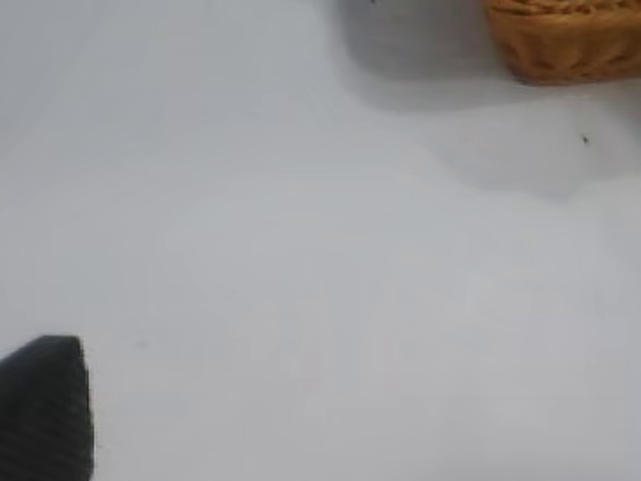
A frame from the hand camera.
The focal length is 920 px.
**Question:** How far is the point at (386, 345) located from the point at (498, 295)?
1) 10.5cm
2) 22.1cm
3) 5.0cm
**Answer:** 3) 5.0cm

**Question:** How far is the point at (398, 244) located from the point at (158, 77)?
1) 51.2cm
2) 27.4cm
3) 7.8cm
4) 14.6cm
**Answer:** 4) 14.6cm

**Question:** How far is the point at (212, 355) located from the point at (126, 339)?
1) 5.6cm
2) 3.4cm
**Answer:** 2) 3.4cm

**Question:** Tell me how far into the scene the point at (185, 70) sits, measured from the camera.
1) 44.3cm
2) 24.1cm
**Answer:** 1) 44.3cm

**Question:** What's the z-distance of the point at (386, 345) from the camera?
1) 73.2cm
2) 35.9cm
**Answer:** 2) 35.9cm

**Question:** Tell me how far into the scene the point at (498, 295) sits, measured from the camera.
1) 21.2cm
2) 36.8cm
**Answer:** 2) 36.8cm

